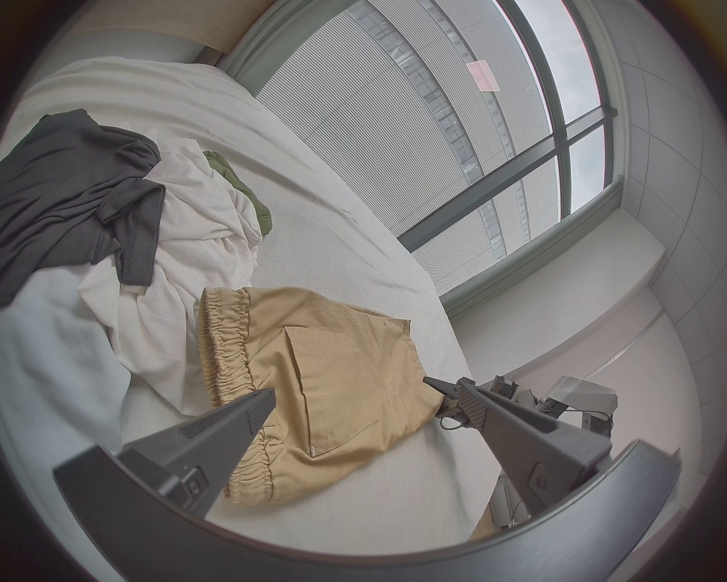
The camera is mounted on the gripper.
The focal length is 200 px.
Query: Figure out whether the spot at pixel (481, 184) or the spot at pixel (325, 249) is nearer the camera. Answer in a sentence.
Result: The spot at pixel (325, 249) is nearer the lens.
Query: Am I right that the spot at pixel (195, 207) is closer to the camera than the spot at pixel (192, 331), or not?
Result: no
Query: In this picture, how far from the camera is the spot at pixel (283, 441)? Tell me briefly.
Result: Roughly 118 mm.
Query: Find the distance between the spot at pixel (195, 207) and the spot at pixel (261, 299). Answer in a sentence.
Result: I get 111 mm.
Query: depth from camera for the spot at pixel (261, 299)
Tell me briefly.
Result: Estimated at 148 mm.
